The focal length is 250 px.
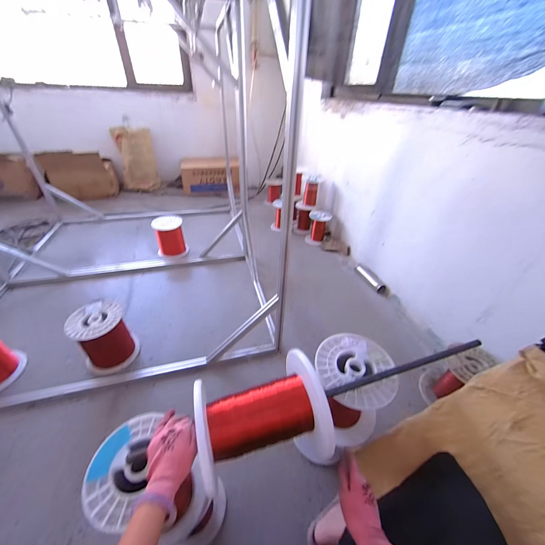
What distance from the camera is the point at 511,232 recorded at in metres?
0.85

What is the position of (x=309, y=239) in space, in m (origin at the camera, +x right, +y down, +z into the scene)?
(0.284, -0.255, 1.914)

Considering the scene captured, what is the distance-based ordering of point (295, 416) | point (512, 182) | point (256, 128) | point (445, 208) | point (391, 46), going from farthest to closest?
point (256, 128) → point (391, 46) → point (445, 208) → point (512, 182) → point (295, 416)

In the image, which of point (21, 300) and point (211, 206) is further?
point (211, 206)

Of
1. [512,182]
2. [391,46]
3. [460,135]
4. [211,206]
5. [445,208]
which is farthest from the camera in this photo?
[211,206]

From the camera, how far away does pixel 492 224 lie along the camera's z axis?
35.76 inches

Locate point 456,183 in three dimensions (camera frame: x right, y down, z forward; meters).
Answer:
(0.759, -0.365, 1.017)

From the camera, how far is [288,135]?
63.5cm

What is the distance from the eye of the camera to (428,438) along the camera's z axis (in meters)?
0.58

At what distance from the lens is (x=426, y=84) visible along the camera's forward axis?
1.10 metres

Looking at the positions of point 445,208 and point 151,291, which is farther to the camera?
point 151,291

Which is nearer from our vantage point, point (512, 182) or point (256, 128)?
point (512, 182)

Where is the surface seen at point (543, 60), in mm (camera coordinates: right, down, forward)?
(816, -639, 745)

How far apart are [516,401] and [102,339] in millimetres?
1270

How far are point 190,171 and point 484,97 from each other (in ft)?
7.58

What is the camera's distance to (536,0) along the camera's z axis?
72.3cm

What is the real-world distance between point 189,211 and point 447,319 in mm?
2401

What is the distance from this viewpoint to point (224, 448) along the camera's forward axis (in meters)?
0.45

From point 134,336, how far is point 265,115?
2.01m

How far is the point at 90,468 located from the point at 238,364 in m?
0.68

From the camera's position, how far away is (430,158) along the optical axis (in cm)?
110.9

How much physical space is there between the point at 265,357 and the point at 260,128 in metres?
1.99

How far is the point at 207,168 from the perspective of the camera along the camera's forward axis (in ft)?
8.30
